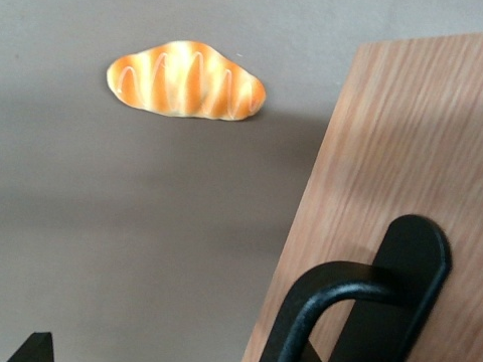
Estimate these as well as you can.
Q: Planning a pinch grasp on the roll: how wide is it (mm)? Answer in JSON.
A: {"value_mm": 62}
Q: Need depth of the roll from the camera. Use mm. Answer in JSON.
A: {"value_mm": 315}
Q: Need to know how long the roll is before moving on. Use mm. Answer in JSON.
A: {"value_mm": 131}
